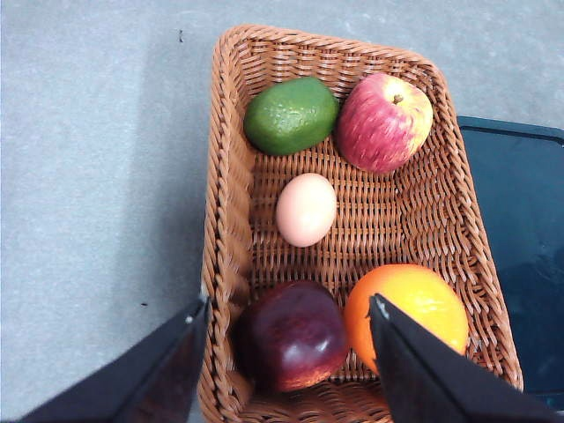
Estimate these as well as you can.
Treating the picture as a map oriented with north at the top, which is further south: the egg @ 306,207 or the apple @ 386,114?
the egg

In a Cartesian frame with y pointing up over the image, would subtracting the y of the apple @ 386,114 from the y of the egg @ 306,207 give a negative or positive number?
negative

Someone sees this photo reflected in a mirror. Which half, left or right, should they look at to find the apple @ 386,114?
left

